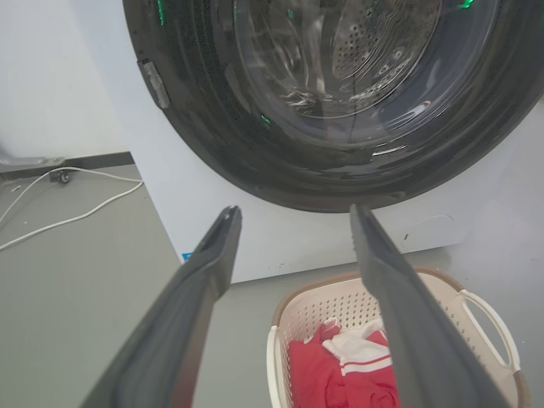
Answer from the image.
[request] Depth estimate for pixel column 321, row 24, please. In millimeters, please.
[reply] About 344 mm.
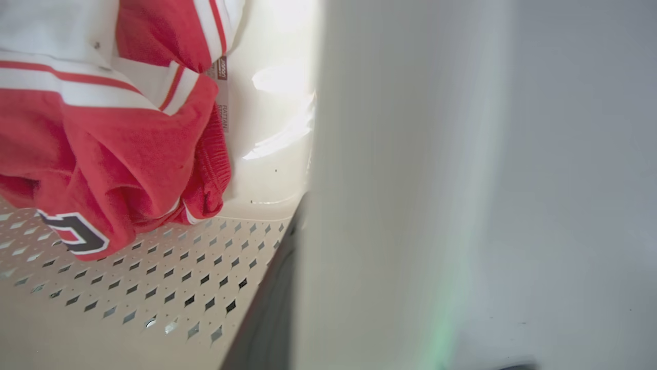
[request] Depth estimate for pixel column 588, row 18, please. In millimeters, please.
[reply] About 262 mm.
